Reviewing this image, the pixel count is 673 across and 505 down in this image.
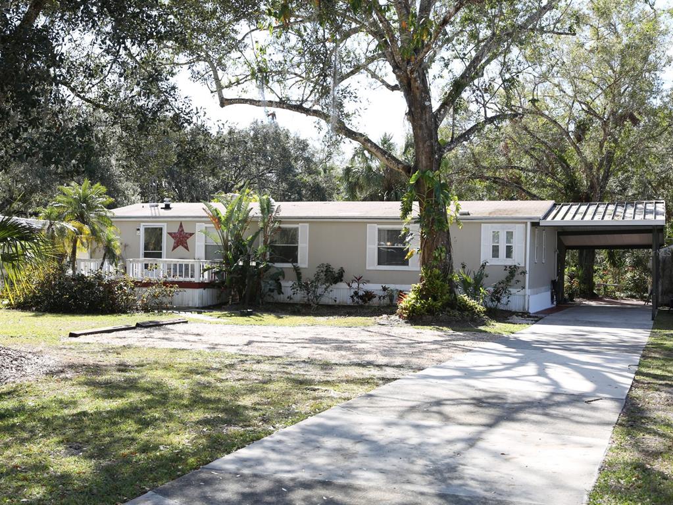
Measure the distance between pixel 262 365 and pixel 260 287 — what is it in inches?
425

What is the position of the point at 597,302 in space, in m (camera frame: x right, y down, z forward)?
(10.03, 1.93, 26.09)

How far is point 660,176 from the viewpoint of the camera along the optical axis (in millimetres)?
27672

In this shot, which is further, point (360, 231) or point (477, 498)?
point (360, 231)

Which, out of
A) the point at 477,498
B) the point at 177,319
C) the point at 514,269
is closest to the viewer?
the point at 477,498

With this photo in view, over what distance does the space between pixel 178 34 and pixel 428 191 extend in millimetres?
7469

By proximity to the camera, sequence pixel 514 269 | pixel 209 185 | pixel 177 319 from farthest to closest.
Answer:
pixel 209 185 → pixel 514 269 → pixel 177 319

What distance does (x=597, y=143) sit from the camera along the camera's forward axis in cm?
2639

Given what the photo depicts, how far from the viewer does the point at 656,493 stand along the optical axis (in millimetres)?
4301

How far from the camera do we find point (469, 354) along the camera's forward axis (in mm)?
10836

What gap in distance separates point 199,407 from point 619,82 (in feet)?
75.8

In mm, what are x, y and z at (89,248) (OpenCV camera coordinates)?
(-7926, -116, 21828)

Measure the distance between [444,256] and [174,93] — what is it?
7995 mm

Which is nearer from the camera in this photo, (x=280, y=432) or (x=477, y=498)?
(x=477, y=498)

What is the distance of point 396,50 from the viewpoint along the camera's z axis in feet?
48.8

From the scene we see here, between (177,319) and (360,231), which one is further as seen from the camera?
(360,231)

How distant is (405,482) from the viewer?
14.9 feet

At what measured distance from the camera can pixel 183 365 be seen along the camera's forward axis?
9.07m

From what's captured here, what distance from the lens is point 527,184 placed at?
30.0 meters

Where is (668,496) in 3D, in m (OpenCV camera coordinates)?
(2.08, 1.52, 4.25)

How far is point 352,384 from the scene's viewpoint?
8.02 m

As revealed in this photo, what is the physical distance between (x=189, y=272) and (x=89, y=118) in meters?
8.32

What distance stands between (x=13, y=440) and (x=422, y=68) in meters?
12.8
